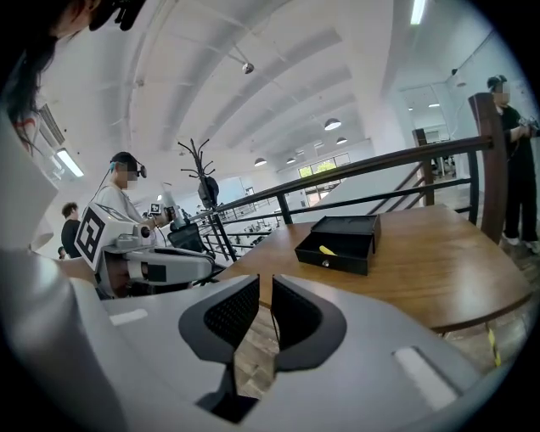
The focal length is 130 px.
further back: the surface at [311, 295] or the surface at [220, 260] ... The surface at [220, 260]
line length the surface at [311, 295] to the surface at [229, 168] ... 19 feet
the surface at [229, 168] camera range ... 17 feet
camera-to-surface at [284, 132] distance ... 16 feet
